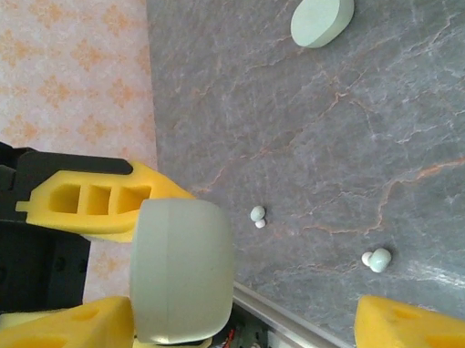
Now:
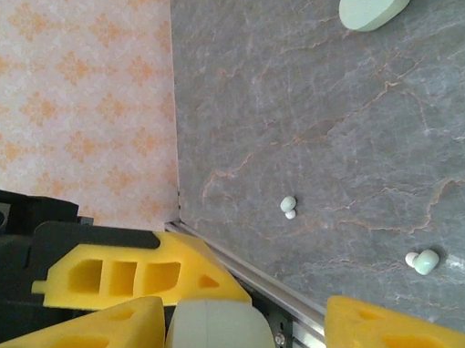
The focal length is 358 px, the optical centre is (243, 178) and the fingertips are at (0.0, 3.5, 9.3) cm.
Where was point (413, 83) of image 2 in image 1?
[359, 93]
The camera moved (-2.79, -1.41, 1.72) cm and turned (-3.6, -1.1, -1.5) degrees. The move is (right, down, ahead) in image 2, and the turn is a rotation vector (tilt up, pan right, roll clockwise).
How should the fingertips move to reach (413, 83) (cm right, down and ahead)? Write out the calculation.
Same point in image 1: (359, 93)
Lens distortion: small
Corrected for the turn = (359, 93) rotated by (3.6, 1.1, 1.5) degrees = (371, 71)
Disparity in x = 371 − 413 = -42 px
Pixels from centre = 371 − 243 = 128 px
Depth = (focal length × move right − pixels from centre × move ahead) / disparity = (358 × (-2.79) − 128 × 1.72) / (-42) = (-998.82 − 220.16) / (-42) = -1218.98 / (-42) = 29.0 cm
Right of the camera ≈ 13.9 cm
Down from the camera ≈ -7.8 cm
From the fingertips = (right, down, depth) − fingertips = (13.9, -7.8, 29.0) − (0.0, 3.5, 9.3) = (13.9, -11.3, 19.7) cm
Between the fingers? no
